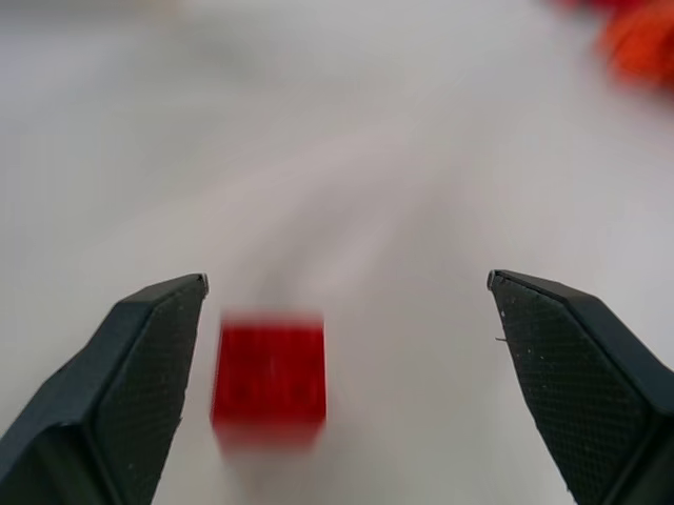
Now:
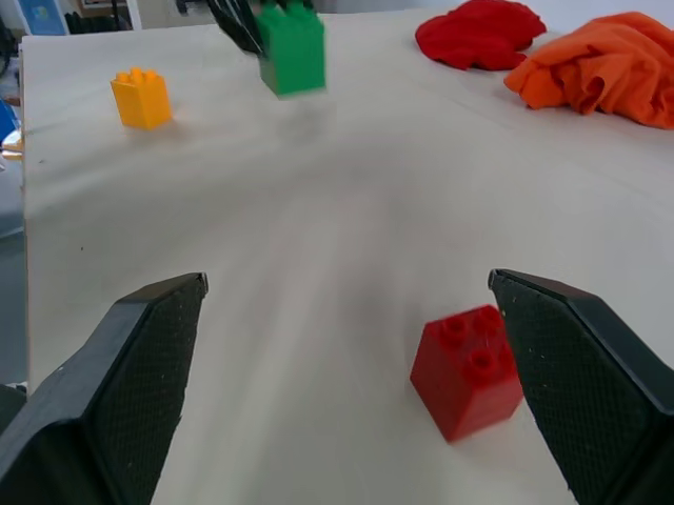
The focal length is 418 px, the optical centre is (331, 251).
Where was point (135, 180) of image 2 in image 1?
[101, 37]
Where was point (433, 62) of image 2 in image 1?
out of view
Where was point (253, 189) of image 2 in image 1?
[215, 84]
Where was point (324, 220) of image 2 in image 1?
[266, 145]
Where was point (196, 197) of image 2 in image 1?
[150, 75]
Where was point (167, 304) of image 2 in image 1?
on the gripper
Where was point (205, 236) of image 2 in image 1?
[132, 124]
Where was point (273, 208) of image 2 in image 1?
[221, 113]
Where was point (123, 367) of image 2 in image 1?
on the gripper
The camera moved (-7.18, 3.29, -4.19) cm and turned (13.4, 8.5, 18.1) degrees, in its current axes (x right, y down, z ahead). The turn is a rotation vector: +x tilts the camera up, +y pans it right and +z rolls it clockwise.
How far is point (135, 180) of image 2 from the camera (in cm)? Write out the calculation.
Match in image 1: (101, 37)
Lens distortion: small
Corrected for the turn = (101, 37) rotated by (-13.4, -8.5, -18.1) degrees = (-11, 224)
Shift in x = -11 - 135 = -146 px
Pixels from centre = -11 - 331 = -342 px
Depth = (focal length * move right - pixels from centre * move ahead) / shift = (418 * (-7.18) - (-342) * (-4.19)) / (-146) = (-3001.24 - 1432.98) / (-146) = -4434.22 / (-146) = 30.4 cm
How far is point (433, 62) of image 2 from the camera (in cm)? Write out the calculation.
Match in image 1: out of view, so can't triangulate
Estimated depth: about 56.0 cm
